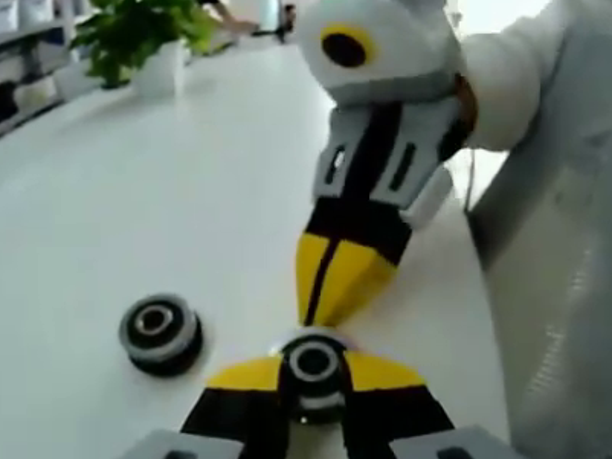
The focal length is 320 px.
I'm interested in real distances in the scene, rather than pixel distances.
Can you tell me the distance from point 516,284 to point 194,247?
0.22 meters

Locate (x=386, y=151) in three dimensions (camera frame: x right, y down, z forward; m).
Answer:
(0.046, -0.044, 0.176)

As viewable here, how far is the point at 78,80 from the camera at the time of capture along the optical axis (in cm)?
91.7

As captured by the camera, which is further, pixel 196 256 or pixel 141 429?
pixel 196 256

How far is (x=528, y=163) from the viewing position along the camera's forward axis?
0.627ft

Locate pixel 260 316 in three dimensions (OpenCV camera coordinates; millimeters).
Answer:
(-24, 47, 169)

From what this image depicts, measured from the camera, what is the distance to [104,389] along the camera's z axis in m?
0.13

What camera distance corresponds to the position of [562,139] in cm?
16.4

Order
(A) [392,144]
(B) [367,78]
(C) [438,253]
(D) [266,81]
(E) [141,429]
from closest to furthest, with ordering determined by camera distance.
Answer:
1. (E) [141,429]
2. (B) [367,78]
3. (A) [392,144]
4. (C) [438,253]
5. (D) [266,81]

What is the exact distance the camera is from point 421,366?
13.9cm

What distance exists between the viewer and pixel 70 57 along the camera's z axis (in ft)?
5.25

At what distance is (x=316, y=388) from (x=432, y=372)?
0.189 ft

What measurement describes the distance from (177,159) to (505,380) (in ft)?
1.20

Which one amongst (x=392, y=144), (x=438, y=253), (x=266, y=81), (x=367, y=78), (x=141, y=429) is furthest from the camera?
(x=266, y=81)

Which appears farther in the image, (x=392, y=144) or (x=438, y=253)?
(x=438, y=253)

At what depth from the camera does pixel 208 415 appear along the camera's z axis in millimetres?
69

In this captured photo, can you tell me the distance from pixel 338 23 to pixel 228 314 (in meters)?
0.16

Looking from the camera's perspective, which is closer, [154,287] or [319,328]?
[319,328]

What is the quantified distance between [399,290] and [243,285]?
0.297 ft

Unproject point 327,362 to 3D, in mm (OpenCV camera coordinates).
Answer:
(9, 56, 128)

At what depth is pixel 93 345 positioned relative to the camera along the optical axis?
0.15 m

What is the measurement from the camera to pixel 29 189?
32.1 cm

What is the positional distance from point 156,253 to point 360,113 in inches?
6.53
